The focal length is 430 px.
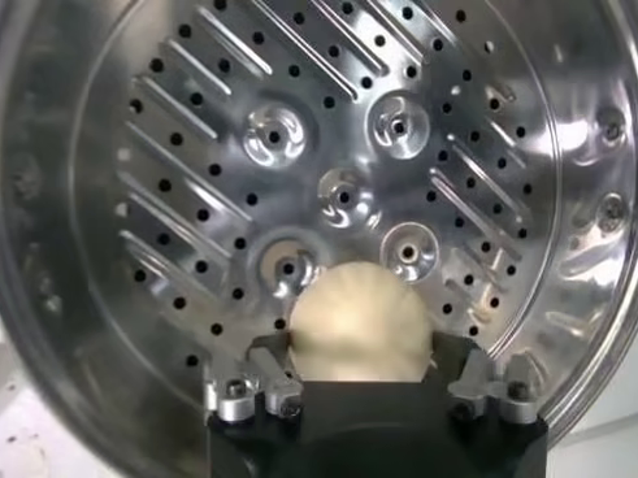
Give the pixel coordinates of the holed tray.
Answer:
[351, 156]

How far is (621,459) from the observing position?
0.410 meters

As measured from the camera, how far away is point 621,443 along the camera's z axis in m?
0.428

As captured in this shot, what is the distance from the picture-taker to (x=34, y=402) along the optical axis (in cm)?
35.8

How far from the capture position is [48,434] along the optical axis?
363 mm

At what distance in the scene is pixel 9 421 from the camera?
357mm
